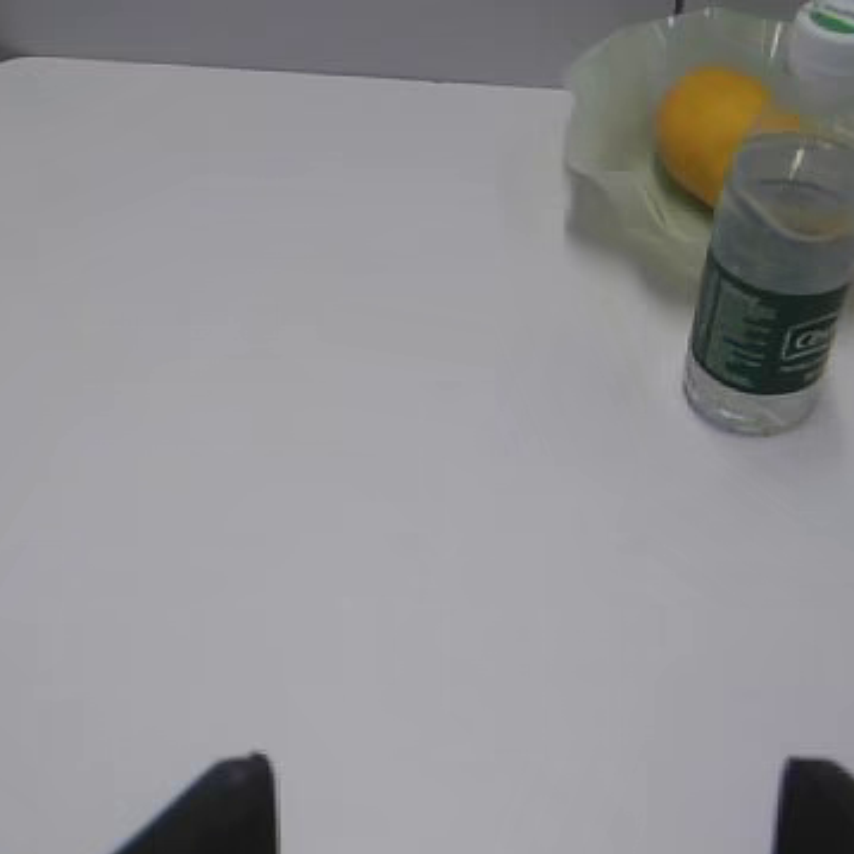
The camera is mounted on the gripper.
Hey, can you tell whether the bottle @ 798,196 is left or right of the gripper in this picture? right
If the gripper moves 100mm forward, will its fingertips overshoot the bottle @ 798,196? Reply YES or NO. NO
